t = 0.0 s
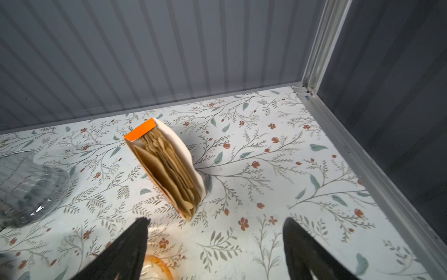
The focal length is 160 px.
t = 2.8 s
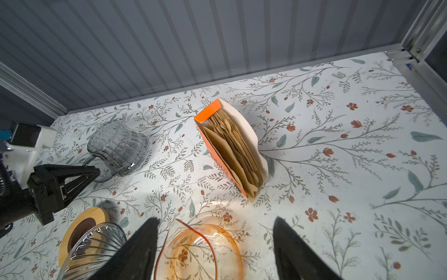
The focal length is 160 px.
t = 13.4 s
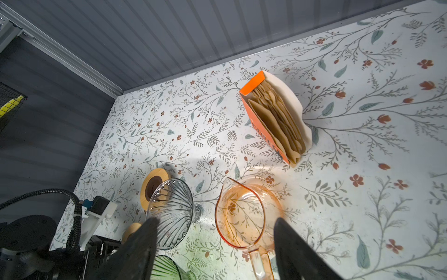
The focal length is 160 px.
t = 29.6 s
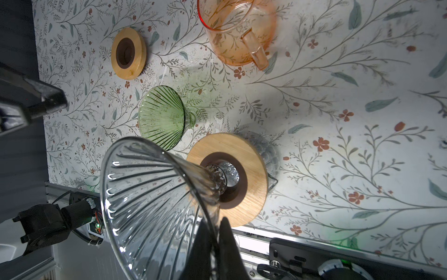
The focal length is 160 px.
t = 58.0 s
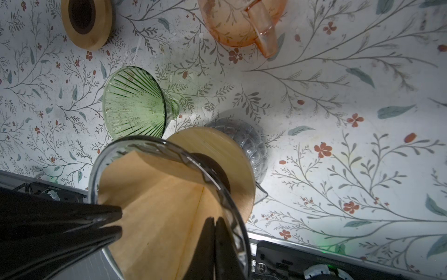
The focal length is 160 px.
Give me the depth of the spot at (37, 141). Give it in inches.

15.6 inches

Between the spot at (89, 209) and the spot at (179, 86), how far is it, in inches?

7.7 inches

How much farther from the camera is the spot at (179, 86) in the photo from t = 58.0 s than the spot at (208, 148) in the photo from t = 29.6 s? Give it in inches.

2.7 inches

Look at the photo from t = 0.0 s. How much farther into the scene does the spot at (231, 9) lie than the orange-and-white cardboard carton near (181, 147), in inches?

4.2 inches

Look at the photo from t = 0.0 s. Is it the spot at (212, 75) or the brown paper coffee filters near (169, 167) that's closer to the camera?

the brown paper coffee filters near (169, 167)

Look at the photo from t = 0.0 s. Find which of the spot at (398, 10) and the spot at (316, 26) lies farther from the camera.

the spot at (316, 26)

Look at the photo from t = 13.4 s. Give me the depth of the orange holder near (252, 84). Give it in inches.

10.5 inches

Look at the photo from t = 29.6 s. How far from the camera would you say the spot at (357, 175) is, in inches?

8.3 inches

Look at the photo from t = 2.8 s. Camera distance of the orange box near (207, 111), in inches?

9.9 inches

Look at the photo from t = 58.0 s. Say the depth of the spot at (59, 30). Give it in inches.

12.1 inches

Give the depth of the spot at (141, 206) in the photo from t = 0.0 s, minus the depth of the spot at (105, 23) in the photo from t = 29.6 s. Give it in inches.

-4.5 inches

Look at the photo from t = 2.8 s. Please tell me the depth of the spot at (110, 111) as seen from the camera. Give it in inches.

22.2 inches

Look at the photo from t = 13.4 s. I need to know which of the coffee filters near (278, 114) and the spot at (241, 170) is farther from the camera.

the spot at (241, 170)

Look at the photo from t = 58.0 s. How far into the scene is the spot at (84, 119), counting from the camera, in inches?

12.9 inches

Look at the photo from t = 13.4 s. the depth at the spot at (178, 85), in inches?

22.7 inches

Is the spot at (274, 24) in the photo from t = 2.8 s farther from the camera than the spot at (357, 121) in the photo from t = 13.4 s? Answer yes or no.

yes

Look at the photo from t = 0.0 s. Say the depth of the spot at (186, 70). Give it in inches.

17.5 inches

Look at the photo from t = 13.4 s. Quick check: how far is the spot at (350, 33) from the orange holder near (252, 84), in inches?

10.5 inches

